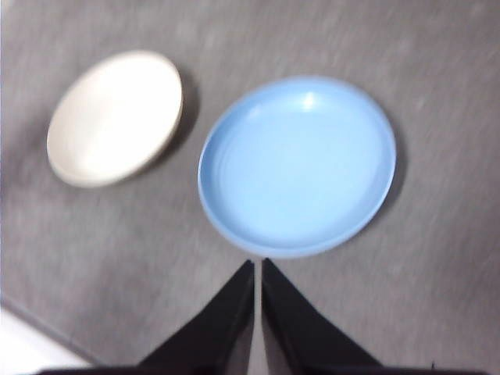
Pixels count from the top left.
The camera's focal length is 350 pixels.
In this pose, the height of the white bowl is twenty-seven millimetres.
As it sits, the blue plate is twenty-two millimetres tall.
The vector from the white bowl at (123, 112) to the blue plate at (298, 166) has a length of two hundred sixty millimetres.
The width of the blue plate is one hundred ninety-seven millimetres.
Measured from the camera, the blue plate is three hundred seventy-two millimetres away.
